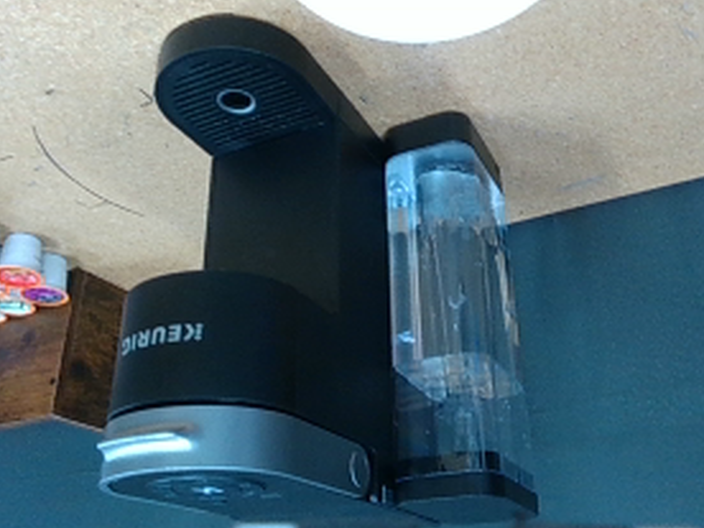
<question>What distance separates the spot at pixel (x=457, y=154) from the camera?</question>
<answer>0.630 m</answer>
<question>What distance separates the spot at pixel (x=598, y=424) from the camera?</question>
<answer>0.697 m</answer>
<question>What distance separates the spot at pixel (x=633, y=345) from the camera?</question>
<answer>0.707 m</answer>
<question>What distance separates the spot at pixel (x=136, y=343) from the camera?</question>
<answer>0.452 m</answer>
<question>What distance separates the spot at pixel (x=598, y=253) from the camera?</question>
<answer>0.756 m</answer>
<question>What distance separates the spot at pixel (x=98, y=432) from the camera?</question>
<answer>0.893 m</answer>
